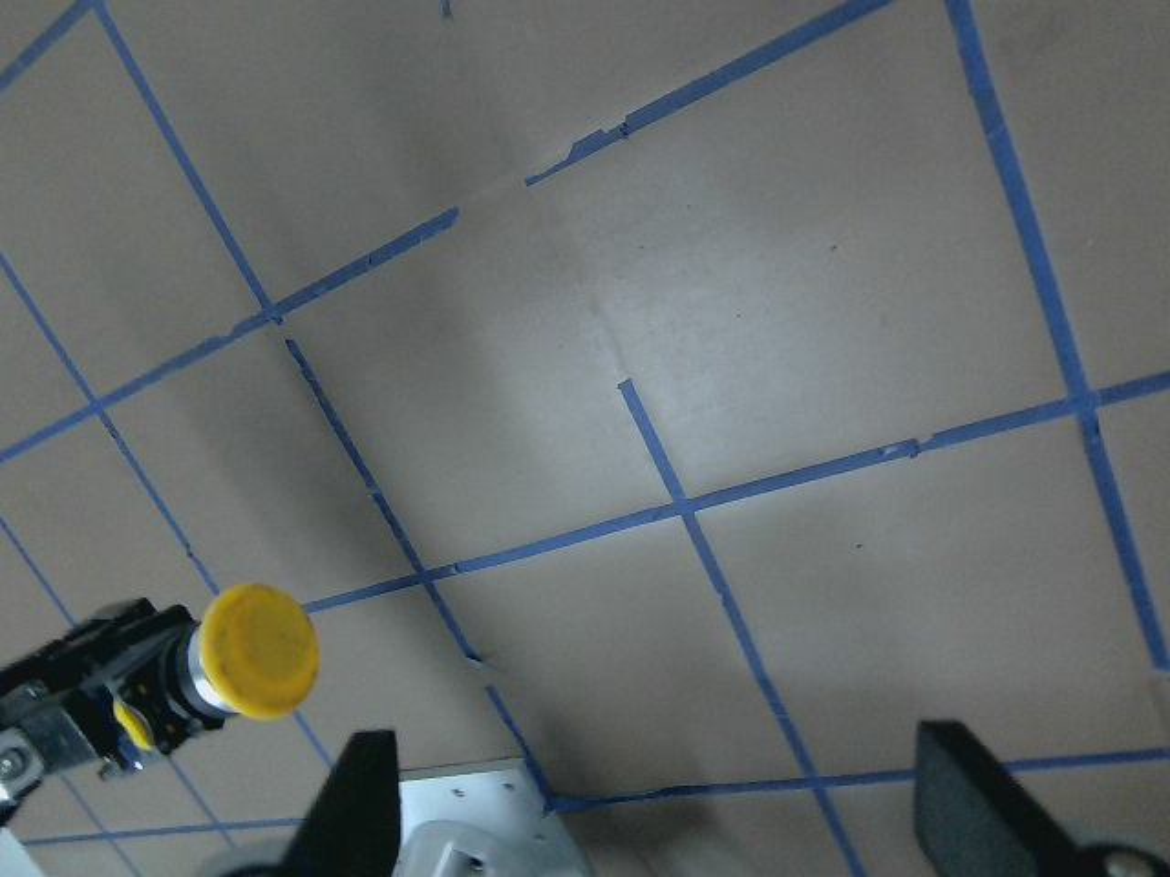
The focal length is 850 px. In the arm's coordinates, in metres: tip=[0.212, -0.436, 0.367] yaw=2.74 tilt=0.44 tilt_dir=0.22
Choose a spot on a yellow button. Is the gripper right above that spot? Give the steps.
Yellow button: pixel (258, 638)
Going straight down, the gripper lands at: (840, 315)
Error right in the picture ~ -0.197 m
Error up in the picture ~ -0.084 m
Picture right, in the arm's axes = (cos(yaw), sin(yaw)) = (cos(2.74), sin(2.74)) = (-0.920, 0.391)
Picture up, in the arm's axes = (-sin(yaw), cos(yaw)) = (-0.391, -0.920)
Move = error right * picture right + error up * picture up = -0.197 * (-0.920, 0.391) + (-0.084) * (-0.391, -0.920) = (0.214, 0.000) m
Target = tip + move = (0.212, -0.436) + (0.214, 0.000) = (0.426, -0.436) m
Distance to move = sqrt(0.214**2 + 0.000**2) = 0.214 m
Lined up (within 0.02 m)? 0.214 >= 0.02, so no
